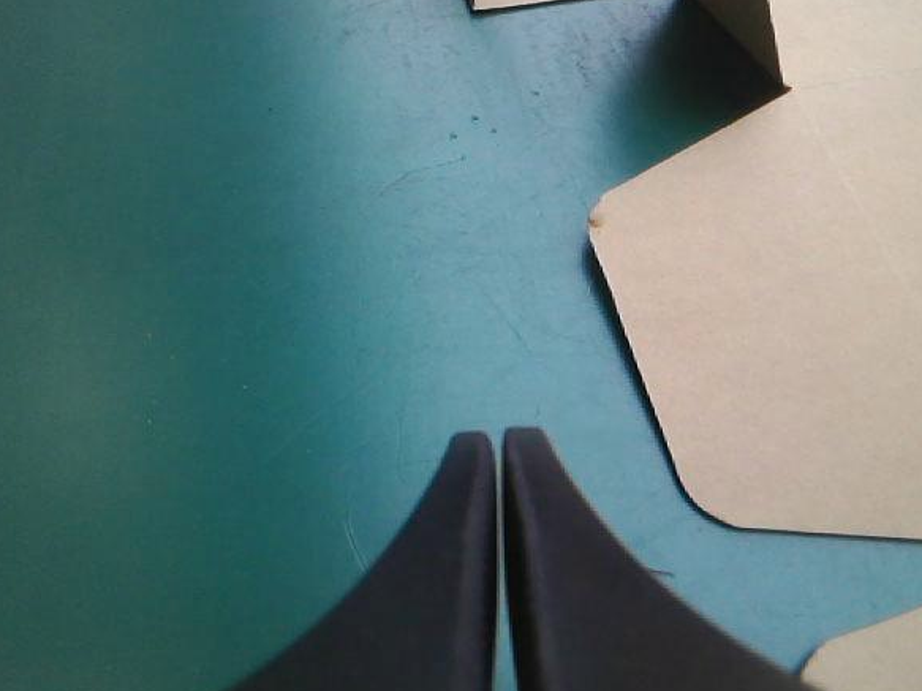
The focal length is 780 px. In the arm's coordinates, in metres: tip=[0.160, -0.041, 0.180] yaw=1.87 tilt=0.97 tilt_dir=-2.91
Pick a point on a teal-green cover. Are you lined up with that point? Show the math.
Teal-green cover: at (228, 258)
Where the gripper would land, going straight down: (461, 641)
Offset right in the picture ≈ -0.086 m
Offset up in the picture ≈ 0.132 m
Picture right, in the arm's axes = (cos(yaw), sin(yaw)) = (cos(1.87), sin(1.87)) = (-0.295, 0.956)
Picture up, in the arm's axes = (-sin(yaw), cos(yaw)) = (-0.956, -0.295)
Move = offset right * picture right + offset up * picture up = -0.086 * (-0.295, 0.956) + 0.132 * (-0.956, -0.295) = (-0.101, -0.121) m
Goal = tip + move = (0.160, -0.041) + (-0.101, -0.121) = (0.059, -0.162) m
Length of the move = sqrt((-0.101)^2 + (-0.121)^2) = 0.158 m
Lined up (within 0.02 m)? 0.158 >= 0.02, so no
